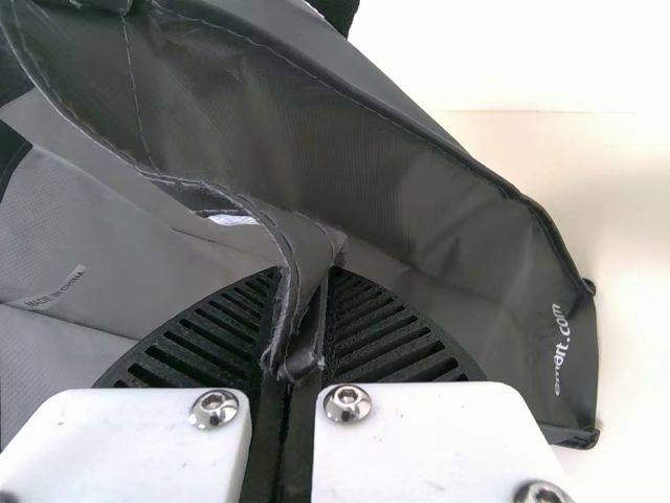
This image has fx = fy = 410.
**Which of these two is further from the camera: the spot at [399, 29], the spot at [192, 364]? Answer in JSON.**
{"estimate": "spot at [399, 29]"}

**whether the spot at [445, 84] is farther from the viewer than the spot at [642, 58]
Answer in JSON.**
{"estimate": true}

**how far away is the spot at [445, 84] from the spot at [399, 29]
In centimetres, please. Round it. Answer in JSON.**
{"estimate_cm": 9}

**does the spot at [576, 222] sit closer to the lens than the spot at [360, 16] does
Answer in JSON.**
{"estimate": true}

**Quick one: depth of the spot at [549, 192]? In centimetres, please. Round it. Answer in JSON.**
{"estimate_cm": 40}

**Distance from the spot at [360, 16] to the spot at [192, 364]? In centimetres, please. Round it. Answer in JSON.**
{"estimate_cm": 45}

